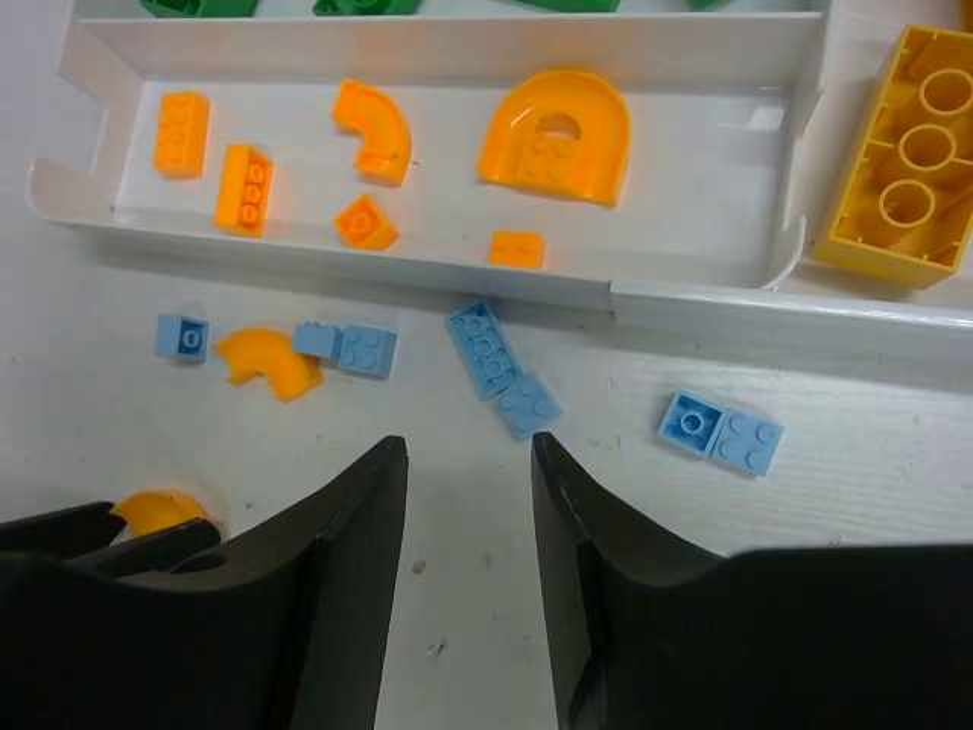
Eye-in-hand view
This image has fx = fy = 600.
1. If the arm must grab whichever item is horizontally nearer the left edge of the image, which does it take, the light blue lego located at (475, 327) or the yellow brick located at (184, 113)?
the yellow brick
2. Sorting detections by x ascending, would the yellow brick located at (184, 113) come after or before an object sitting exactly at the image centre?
before
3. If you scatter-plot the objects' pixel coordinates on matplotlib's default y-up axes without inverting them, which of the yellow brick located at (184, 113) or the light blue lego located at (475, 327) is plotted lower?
the yellow brick
